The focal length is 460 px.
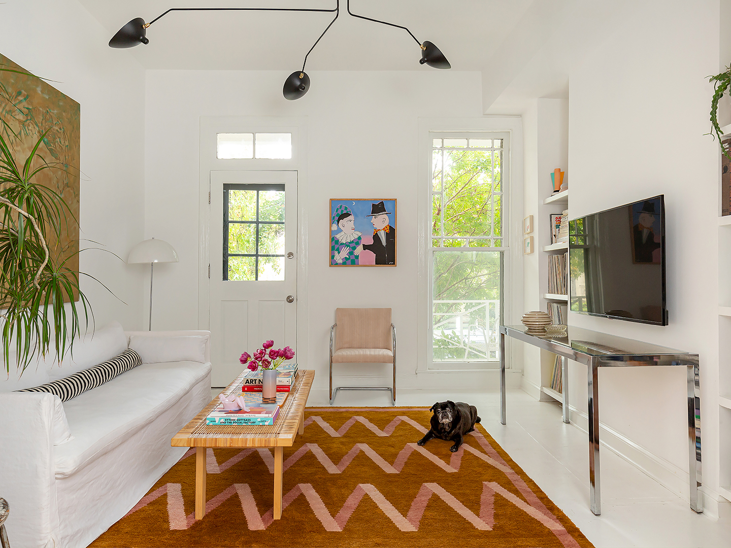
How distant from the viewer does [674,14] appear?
2282mm

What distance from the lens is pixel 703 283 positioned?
2116 mm

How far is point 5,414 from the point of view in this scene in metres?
1.65

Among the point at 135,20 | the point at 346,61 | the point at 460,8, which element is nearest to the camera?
the point at 135,20

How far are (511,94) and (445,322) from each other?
213cm

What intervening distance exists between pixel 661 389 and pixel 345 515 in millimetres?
1721

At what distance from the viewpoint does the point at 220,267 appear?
437cm

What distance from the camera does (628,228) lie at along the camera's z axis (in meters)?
2.45

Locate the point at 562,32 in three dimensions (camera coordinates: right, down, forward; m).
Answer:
(1.33, -1.63, 3.14)

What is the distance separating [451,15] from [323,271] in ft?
7.74

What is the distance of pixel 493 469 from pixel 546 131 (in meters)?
2.84

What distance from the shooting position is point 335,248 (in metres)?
4.36

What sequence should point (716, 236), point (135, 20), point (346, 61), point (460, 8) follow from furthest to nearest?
point (346, 61) → point (460, 8) → point (135, 20) → point (716, 236)

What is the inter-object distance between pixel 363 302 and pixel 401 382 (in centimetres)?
84

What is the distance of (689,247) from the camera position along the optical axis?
7.22 ft

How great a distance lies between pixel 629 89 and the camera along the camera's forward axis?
2639 mm

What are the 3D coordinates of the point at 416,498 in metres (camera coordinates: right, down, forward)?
(0.24, 1.06, 2.19)

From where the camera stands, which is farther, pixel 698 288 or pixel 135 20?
pixel 135 20

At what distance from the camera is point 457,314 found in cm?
450

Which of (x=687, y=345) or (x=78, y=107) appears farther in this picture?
(x=78, y=107)

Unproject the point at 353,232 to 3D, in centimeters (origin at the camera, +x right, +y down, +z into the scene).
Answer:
(-12, -39, 437)

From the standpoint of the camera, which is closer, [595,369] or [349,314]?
[595,369]

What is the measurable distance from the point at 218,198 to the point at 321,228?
102 centimetres
